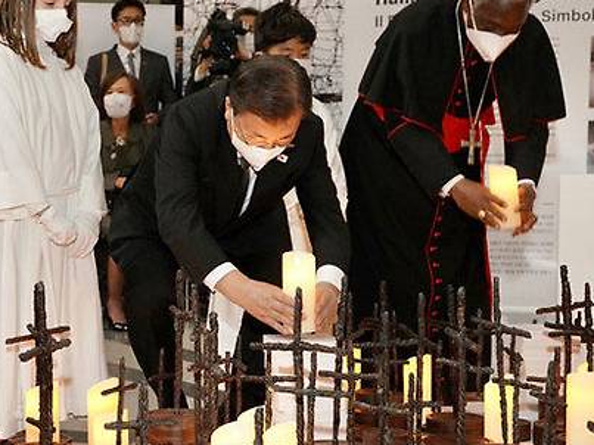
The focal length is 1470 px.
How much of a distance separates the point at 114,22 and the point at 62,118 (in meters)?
3.88

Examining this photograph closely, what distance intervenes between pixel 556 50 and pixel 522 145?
2.23 metres

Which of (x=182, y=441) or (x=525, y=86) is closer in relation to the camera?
(x=182, y=441)

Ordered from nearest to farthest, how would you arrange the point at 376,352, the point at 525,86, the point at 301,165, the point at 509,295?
the point at 376,352 → the point at 301,165 → the point at 525,86 → the point at 509,295

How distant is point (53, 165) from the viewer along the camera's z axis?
4630 mm

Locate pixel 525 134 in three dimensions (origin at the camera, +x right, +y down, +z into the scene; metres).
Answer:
(0.77, -0.29, 4.93)

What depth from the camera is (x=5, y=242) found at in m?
4.51

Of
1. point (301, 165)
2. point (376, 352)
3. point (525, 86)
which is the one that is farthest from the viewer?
point (525, 86)

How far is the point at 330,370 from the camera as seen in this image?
3270mm

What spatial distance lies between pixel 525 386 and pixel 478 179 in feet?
6.52

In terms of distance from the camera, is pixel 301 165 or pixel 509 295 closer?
pixel 301 165

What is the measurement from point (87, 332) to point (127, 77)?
3.71 metres

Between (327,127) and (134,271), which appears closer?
(134,271)

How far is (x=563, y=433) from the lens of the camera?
3.30 metres

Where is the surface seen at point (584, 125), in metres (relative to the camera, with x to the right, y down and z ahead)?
(1.38, -0.46, 7.03)

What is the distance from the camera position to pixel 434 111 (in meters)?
4.89

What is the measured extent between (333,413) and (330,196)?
1.13 m

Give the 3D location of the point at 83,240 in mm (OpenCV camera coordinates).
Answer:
(-669, 58, 4610)

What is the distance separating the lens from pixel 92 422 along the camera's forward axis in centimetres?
316

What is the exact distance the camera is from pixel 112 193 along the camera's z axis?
8184mm

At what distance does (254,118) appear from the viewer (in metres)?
3.60

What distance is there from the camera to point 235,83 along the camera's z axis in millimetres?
3646

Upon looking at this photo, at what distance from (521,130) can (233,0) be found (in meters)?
3.05
